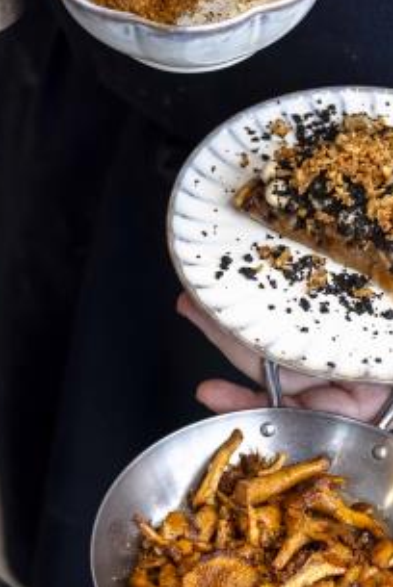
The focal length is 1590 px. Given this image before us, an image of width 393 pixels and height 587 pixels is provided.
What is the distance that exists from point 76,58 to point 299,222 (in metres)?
0.32

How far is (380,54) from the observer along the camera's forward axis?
976 millimetres

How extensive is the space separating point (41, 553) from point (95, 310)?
27cm

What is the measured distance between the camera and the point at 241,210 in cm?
91

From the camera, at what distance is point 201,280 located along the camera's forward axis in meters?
0.86

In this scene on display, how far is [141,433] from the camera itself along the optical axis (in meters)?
1.31

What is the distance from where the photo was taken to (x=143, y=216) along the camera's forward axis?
1187 mm

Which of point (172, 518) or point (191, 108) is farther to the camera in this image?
point (191, 108)

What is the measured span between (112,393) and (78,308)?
8 centimetres

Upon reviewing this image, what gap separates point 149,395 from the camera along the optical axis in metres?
1.29

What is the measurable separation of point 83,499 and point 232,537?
0.49 meters

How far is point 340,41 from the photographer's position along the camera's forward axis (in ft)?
3.20

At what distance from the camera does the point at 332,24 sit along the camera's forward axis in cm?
97

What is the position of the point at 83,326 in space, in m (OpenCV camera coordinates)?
(-0.09, 0.03, 1.26)

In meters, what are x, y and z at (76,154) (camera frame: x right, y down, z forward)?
(-0.10, -0.11, 1.25)

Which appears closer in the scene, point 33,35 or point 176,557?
point 176,557

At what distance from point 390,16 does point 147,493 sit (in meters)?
0.33

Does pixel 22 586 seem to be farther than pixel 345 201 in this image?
Yes

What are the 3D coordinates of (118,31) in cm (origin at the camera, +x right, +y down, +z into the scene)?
(-4, -13, 80)

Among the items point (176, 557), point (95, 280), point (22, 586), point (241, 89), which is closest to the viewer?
point (176, 557)

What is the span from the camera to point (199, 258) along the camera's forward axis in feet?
2.86

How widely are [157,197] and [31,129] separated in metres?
0.15

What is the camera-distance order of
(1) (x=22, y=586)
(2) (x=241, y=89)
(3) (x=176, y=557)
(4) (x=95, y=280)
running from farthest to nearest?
(1) (x=22, y=586)
(4) (x=95, y=280)
(2) (x=241, y=89)
(3) (x=176, y=557)
